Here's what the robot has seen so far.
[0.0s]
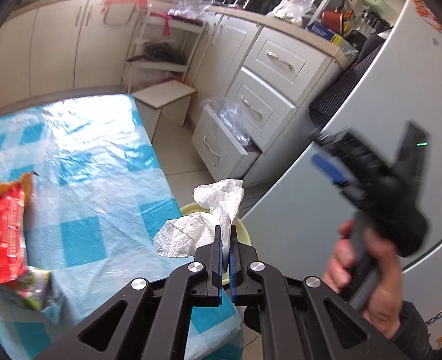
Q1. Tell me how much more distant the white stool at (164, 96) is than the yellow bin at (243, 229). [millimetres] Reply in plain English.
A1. Compared with the yellow bin at (243, 229), the white stool at (164, 96) is farther from the lens by 297 mm.

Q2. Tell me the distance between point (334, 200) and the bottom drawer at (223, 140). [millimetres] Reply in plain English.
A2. The distance separating point (334, 200) and the bottom drawer at (223, 140) is roughly 477 mm.

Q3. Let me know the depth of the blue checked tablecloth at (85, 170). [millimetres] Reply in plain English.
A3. The camera depth at the blue checked tablecloth at (85, 170) is 211 mm.

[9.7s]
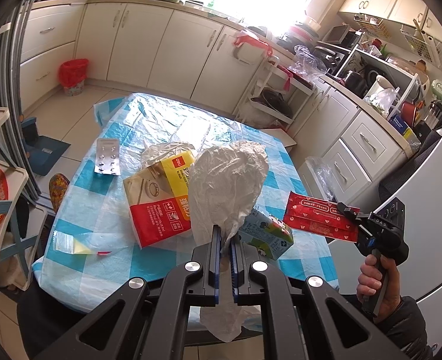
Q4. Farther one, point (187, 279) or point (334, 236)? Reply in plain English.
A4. Between point (187, 279) and point (334, 236), the one lying at greater depth is point (334, 236).

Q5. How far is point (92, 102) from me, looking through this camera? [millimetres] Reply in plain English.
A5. The camera depth at point (92, 102) is 963 mm.

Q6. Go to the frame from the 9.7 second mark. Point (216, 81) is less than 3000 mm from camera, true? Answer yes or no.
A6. Yes.

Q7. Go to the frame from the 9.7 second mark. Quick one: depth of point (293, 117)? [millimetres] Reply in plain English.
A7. Point (293, 117) appears at a camera distance of 1251 mm.

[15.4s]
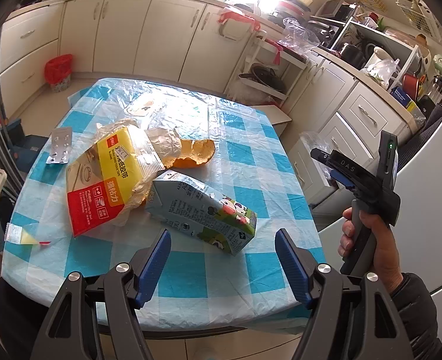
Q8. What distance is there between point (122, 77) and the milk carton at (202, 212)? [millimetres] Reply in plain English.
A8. The real-world distance between point (122, 77) and the milk carton at (202, 212) is approximately 1445 mm.

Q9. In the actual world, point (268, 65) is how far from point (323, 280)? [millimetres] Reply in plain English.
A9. In the real scene, point (268, 65) and point (323, 280) are separated by 1384 mm, point to point.

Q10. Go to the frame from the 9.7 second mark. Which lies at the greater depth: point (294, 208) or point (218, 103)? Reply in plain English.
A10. Between point (294, 208) and point (218, 103), the more distant from the lens is point (218, 103).

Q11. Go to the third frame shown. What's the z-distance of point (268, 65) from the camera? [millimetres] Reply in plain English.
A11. The camera depth at point (268, 65) is 1096 mm.

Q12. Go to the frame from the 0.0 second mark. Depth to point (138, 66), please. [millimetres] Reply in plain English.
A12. Point (138, 66) has a depth from the camera of 809 mm.

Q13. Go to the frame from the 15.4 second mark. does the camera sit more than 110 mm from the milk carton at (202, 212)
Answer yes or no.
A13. Yes.

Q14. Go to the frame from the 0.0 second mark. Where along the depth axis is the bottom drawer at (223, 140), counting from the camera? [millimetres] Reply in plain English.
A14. The camera sees the bottom drawer at (223, 140) at a depth of 709 mm.

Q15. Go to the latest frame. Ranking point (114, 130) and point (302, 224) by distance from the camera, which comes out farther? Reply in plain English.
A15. Of point (114, 130) and point (302, 224), the more distant from the viewpoint is point (302, 224).

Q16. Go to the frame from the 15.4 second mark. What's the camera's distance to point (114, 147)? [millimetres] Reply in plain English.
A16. Relative to the camera, point (114, 147) sits at a depth of 183 mm.

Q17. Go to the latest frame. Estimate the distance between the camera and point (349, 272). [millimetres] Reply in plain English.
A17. Point (349, 272) lies at roughly 180 mm from the camera.

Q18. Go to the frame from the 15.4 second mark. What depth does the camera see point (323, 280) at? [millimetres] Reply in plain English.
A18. The z-distance from the camera to point (323, 280) is 65 mm.

